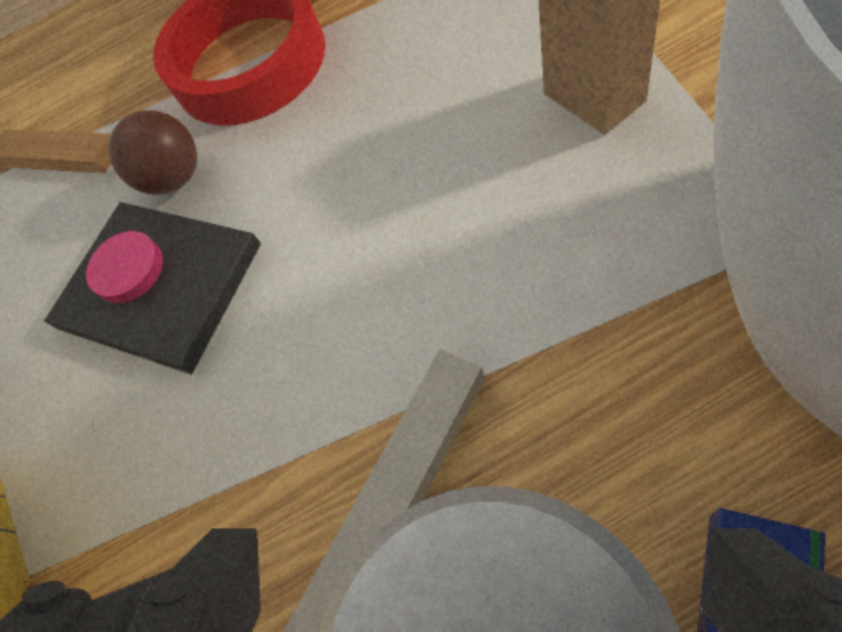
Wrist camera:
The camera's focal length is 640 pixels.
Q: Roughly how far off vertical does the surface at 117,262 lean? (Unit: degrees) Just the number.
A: 90
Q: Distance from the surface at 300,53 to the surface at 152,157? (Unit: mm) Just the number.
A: 98
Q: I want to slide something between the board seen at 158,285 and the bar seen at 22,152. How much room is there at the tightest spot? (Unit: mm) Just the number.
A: 38
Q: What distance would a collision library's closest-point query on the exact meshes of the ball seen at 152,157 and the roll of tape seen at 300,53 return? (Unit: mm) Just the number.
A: 18
